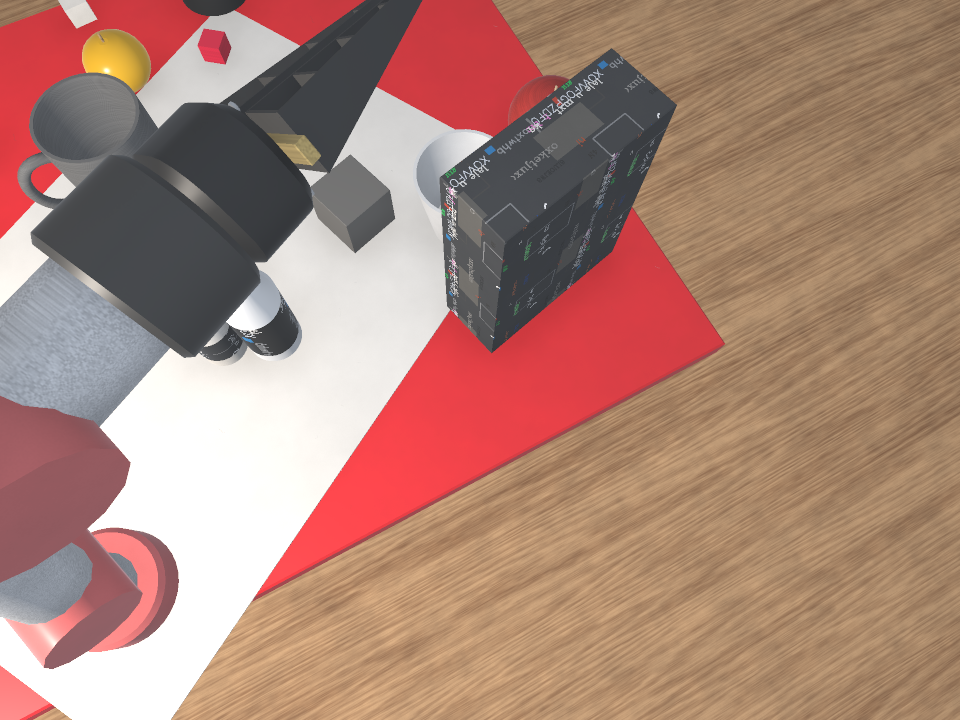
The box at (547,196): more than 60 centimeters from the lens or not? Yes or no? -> No
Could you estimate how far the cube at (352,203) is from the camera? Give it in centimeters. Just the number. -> 63.1
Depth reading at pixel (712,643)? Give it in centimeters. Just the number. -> 132.4
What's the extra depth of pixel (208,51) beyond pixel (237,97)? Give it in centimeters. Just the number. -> 40.8
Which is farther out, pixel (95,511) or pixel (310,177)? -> pixel (310,177)
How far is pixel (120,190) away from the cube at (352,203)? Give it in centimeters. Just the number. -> 39.1
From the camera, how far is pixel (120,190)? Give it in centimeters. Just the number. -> 24.9
